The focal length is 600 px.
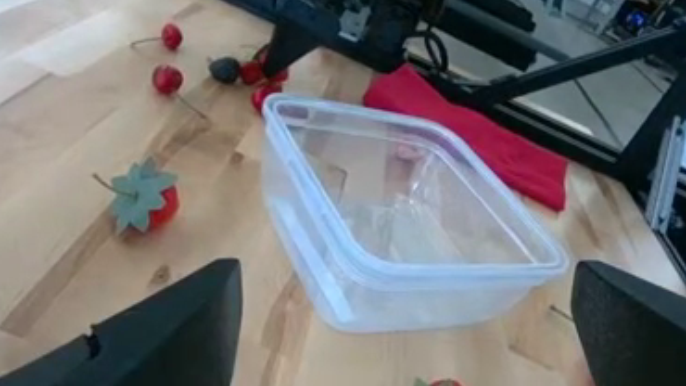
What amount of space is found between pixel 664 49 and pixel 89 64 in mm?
656

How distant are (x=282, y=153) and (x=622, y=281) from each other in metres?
0.270

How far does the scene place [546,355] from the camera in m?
0.402

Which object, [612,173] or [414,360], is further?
[612,173]

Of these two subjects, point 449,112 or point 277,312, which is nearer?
point 277,312

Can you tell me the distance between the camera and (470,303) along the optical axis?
361 mm

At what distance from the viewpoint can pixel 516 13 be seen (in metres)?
1.051

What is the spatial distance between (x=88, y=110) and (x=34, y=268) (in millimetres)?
160

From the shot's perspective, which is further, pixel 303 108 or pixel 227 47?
pixel 227 47

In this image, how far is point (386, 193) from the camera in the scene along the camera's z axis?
49.2cm

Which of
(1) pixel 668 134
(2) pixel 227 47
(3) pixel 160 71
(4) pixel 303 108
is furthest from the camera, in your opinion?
(1) pixel 668 134

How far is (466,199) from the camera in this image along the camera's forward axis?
464 mm

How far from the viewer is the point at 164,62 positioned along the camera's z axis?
527 mm

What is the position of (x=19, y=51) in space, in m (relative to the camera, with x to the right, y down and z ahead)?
(-0.240, -0.106, 0.446)

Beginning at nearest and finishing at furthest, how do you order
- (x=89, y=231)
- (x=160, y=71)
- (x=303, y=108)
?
(x=89, y=231), (x=303, y=108), (x=160, y=71)

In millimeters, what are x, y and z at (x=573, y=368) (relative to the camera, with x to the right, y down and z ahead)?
(156, 118, 403)

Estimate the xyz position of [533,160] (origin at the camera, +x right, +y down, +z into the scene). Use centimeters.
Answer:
(22.4, -3.8, 70.1)

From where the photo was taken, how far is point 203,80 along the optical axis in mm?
530

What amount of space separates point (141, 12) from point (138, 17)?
21mm

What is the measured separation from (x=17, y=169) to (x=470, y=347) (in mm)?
289

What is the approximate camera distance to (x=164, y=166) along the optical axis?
40.3 centimetres

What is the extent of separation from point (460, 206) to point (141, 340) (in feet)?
1.357

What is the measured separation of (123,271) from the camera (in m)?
0.314
